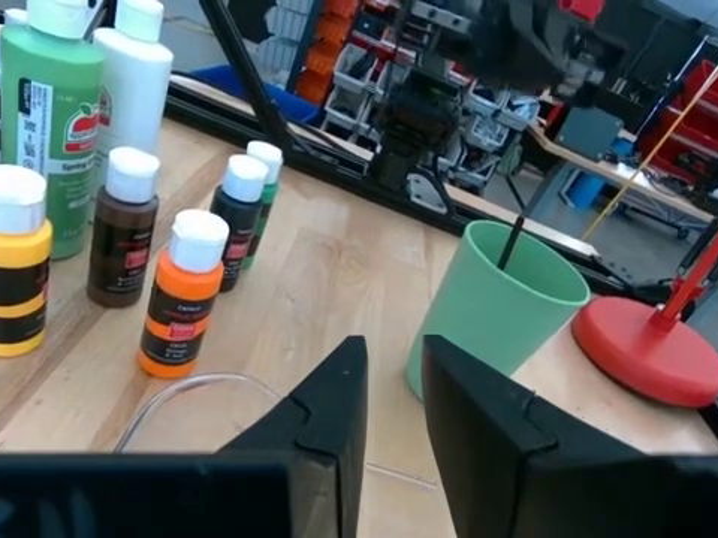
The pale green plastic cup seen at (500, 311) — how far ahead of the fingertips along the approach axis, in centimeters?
16.2 centimeters
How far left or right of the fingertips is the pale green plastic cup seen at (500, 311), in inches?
3.2 inches right
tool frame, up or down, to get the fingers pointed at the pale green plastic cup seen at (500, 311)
down
